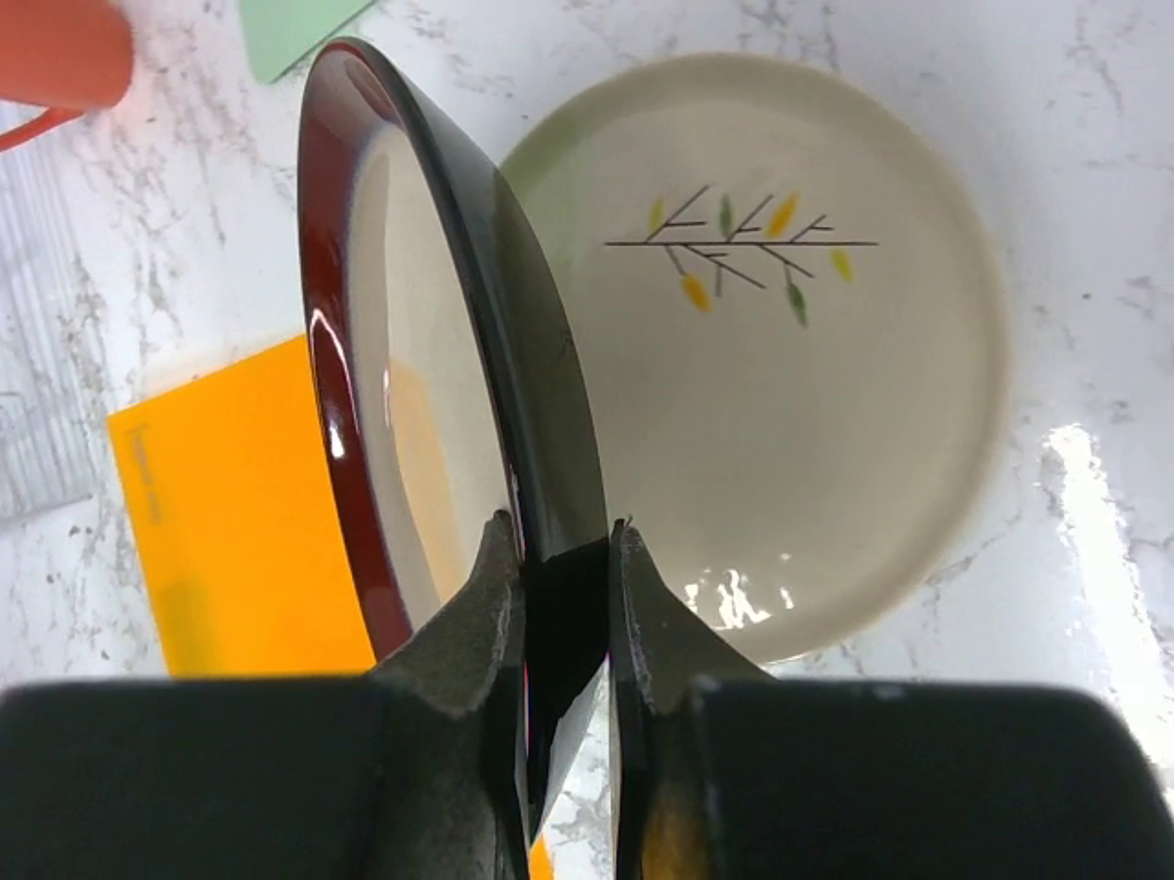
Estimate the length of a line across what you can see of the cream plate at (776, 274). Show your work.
Real span ≈ 19.9 cm
Edges: (699, 55), (874, 615)
Apparent span = √((874 − 699)² + (615 − 55)²) = 587 px
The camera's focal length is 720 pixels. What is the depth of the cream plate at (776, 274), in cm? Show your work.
Distance from the camera = focal length × real span ÷ apparent span = 720 × 19.9 ÷ 587 = 24.4 cm
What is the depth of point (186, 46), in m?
0.389
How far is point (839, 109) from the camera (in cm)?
22.5
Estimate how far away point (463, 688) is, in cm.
7.0
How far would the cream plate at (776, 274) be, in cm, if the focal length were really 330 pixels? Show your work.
Distance from the camera = focal length × real span ÷ apparent span = 330 × 19.9 ÷ 587 = 11.2 cm
